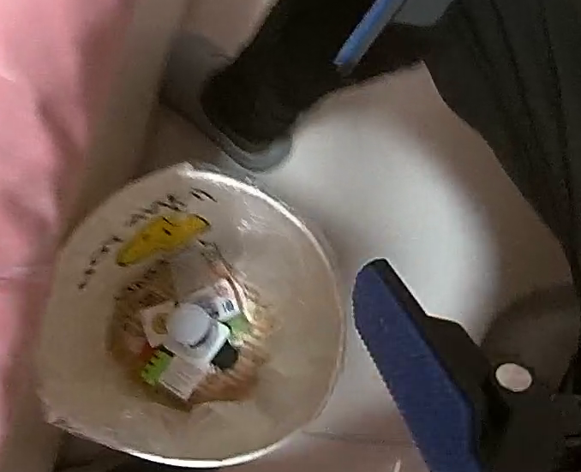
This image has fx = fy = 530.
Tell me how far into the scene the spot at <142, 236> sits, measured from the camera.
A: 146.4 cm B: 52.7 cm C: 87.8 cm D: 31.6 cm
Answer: B
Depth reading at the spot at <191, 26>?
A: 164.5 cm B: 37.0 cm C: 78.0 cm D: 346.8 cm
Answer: C
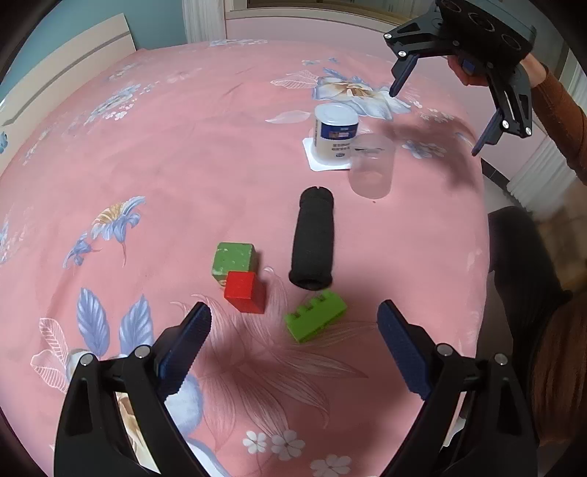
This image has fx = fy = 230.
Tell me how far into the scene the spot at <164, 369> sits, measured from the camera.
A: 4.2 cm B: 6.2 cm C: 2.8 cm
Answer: B
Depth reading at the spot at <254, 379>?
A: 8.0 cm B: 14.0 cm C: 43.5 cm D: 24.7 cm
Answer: B
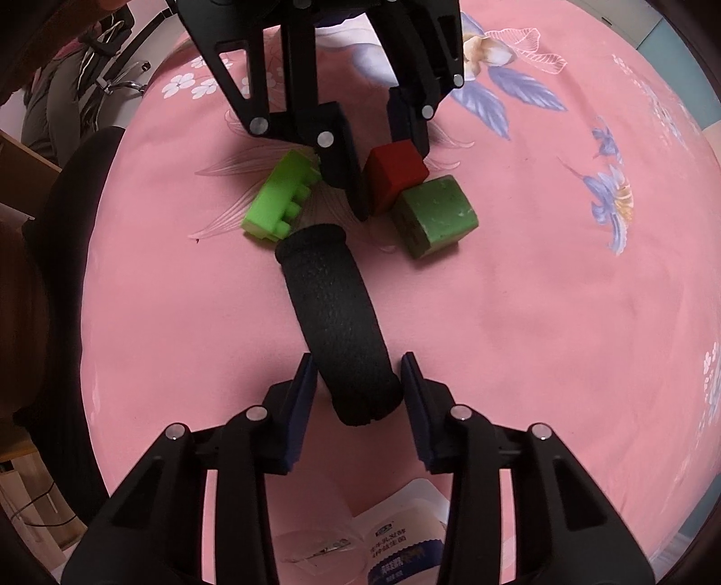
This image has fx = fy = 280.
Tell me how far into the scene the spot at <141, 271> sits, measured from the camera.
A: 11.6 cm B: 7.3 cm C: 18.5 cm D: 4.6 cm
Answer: A
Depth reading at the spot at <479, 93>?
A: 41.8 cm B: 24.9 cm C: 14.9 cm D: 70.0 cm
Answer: C
